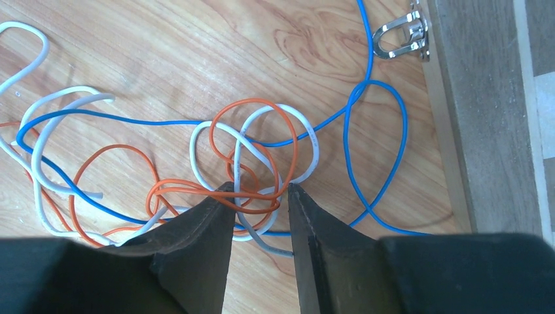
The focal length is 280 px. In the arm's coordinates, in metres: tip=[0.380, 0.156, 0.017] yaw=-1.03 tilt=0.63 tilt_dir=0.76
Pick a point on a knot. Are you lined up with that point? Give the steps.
Knot: at (252, 167)
Going straight down, the gripper lands at: (264, 186)
Gap right in the picture ≈ -0.008 m
Gap up in the picture ≈ 0.010 m
Picture right, in the arm's axes = (cos(yaw), sin(yaw)) = (cos(-1.03), sin(-1.03)) = (0.515, -0.857)
Picture up, in the arm's axes = (-sin(yaw), cos(yaw)) = (0.857, 0.515)
Move = gap right × picture right + gap up × picture up = -0.008 × (0.515, -0.857) + 0.010 × (0.857, 0.515) = (0.004, 0.012) m
New position = tip + move = (0.380, 0.156) + (0.004, 0.012) = (0.384, 0.168) m
Distance to move = √(0.004² + 0.012²) = 0.013 m
Lined up (within 0.02 m)? 0.013 < 0.02, so yes
